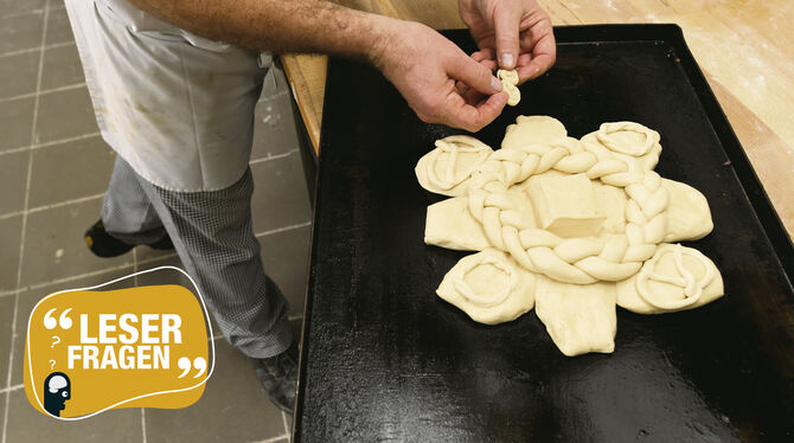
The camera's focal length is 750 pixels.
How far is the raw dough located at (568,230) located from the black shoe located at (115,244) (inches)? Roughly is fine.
45 inches
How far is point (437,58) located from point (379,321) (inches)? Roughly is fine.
15 inches
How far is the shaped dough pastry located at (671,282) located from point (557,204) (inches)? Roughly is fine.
7 inches
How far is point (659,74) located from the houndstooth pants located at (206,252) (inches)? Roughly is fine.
32 inches
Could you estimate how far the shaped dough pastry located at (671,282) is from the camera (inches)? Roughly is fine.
40 inches
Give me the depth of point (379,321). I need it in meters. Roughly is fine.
1.01 meters
